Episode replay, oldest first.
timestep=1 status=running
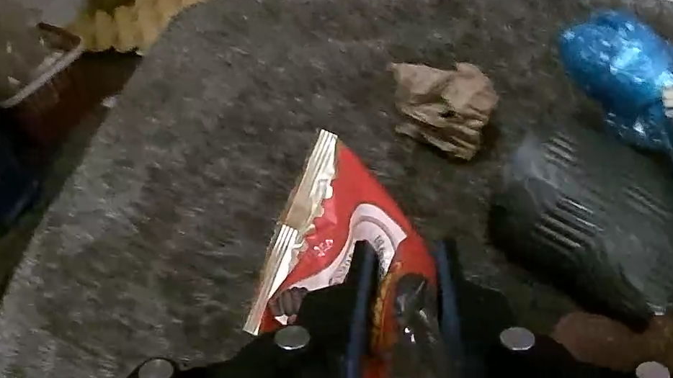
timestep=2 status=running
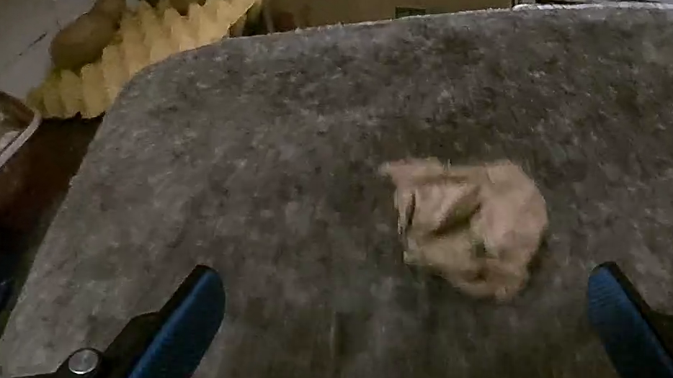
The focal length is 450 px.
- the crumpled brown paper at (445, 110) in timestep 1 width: 45 millimetres
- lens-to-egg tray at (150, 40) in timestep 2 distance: 520 millimetres
